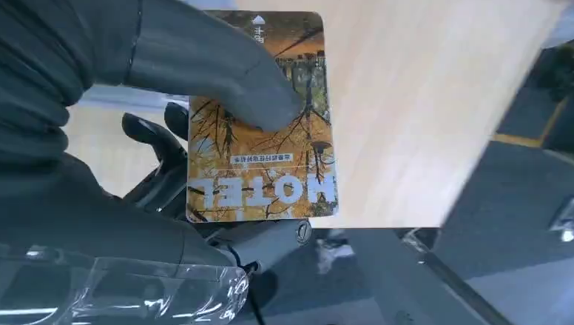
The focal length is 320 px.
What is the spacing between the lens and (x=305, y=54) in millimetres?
123

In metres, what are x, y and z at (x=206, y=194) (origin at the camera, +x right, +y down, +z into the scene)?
(-0.029, 0.012, 0.116)

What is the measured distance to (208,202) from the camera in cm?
11.5

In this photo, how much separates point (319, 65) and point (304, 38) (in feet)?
0.041

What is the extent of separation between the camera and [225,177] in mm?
117

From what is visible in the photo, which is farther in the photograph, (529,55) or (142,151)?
(529,55)

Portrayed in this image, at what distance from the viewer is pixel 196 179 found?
11.7 cm

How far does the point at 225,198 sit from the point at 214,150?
0.72 inches

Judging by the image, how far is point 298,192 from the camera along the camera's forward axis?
0.117 meters

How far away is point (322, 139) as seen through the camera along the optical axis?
0.120 meters

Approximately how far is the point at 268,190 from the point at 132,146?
0.492ft

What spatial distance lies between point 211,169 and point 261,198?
0.021 metres

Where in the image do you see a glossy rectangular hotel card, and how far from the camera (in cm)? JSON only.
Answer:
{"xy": [268, 159], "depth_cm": 11.8}

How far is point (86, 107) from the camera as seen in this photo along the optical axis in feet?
0.653

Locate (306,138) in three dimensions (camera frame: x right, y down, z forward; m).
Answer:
(0.007, -0.009, 0.119)

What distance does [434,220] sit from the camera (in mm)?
467
